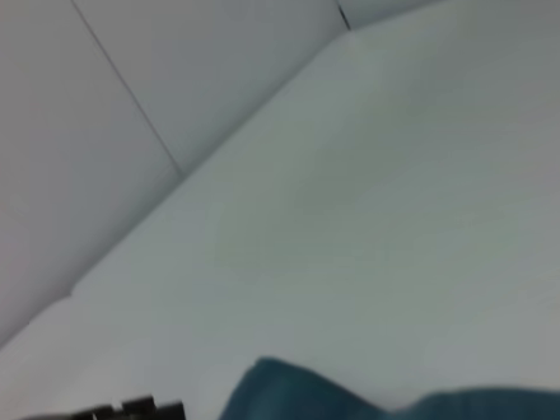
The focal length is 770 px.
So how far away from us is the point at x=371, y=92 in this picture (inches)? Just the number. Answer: 34.7
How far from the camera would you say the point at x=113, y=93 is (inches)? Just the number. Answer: 36.1
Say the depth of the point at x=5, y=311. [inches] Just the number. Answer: 32.6
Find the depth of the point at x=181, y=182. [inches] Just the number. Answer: 37.9
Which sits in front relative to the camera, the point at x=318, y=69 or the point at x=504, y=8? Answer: point at x=504, y=8
